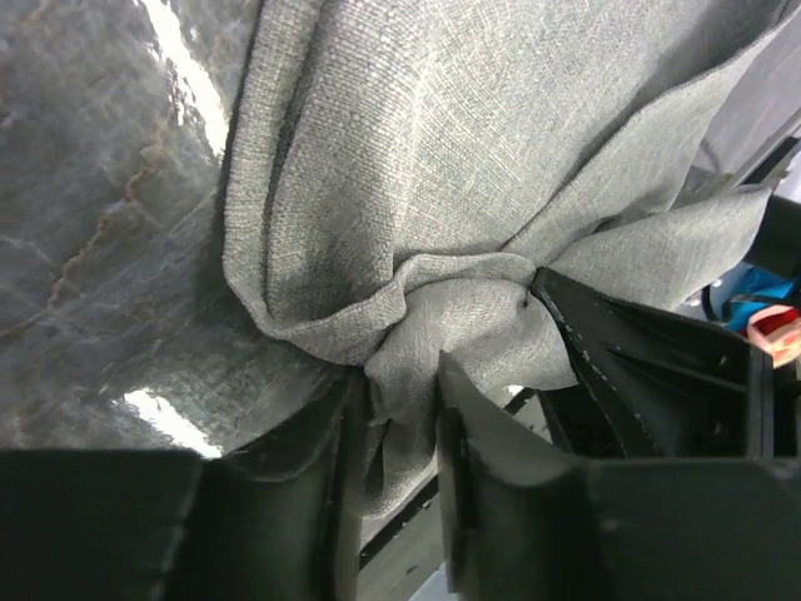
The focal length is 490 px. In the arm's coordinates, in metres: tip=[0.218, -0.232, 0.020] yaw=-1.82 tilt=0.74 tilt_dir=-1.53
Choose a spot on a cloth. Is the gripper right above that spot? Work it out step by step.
Cloth: pixel (432, 150)
Spot straight below the gripper: (372, 338)
Offset right in the image ≈ 0.022 m
Offset up in the image ≈ 0.057 m
Image right, in the arm's axes = (cos(yaw), sin(yaw)) = (cos(-1.82), sin(-1.82)) = (-0.247, -0.969)
Image up, in the arm's axes = (-sin(yaw), cos(yaw)) = (0.969, -0.247)
Move = offset right * image right + offset up * image up = 0.022 * (-0.247, -0.969) + 0.057 * (0.969, -0.247) = (0.050, -0.035) m
Goal = tip + move = (0.218, -0.232) + (0.050, -0.035) = (0.268, -0.267) m
Length of the move = sqrt(0.050^2 + (-0.035)^2) = 0.061 m
Lined up (within 0.02 m)? 0.061 >= 0.02, so no
